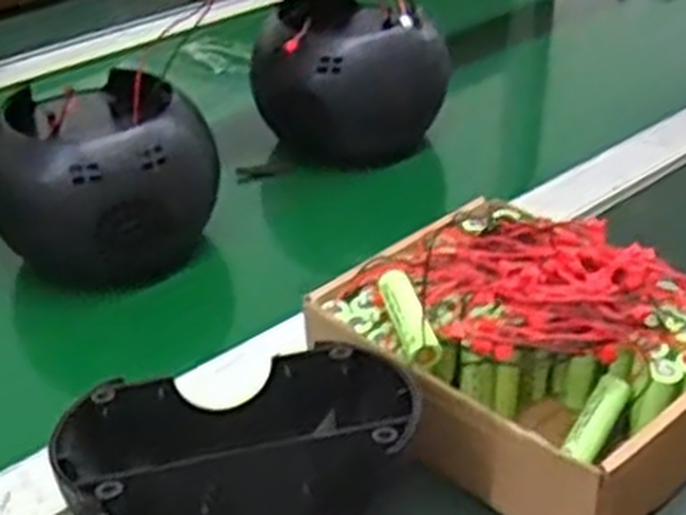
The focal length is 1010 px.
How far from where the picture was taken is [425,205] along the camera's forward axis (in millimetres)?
751

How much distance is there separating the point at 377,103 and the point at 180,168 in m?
0.162

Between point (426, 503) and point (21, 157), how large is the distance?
28.1 centimetres

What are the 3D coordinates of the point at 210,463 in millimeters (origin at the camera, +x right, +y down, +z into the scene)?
(-46, 72, 350)

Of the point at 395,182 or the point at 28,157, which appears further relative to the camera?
the point at 395,182

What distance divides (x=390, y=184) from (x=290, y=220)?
7.8cm

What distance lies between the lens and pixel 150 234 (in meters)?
0.549

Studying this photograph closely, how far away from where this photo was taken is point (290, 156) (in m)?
0.695

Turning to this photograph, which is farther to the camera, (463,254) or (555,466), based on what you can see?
(463,254)

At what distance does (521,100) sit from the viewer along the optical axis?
4.260 ft

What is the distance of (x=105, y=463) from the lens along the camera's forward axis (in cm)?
39.0

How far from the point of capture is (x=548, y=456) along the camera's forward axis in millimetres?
376

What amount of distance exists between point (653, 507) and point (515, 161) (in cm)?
94.2

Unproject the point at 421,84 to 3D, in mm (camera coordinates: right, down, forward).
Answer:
(52, -114, 674)

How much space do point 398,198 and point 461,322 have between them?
0.312m

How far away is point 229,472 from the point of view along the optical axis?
1.155 ft

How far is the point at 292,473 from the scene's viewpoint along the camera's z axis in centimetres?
35.8

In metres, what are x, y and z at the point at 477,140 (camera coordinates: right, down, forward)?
(0.171, -0.149, 1.295)

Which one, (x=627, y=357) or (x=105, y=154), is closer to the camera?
(x=627, y=357)

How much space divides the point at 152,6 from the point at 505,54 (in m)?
0.468

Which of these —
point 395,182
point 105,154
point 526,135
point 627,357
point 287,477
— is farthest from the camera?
point 526,135

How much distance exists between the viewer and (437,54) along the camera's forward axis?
67.0 centimetres

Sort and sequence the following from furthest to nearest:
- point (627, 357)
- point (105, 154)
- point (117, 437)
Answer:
point (105, 154), point (627, 357), point (117, 437)
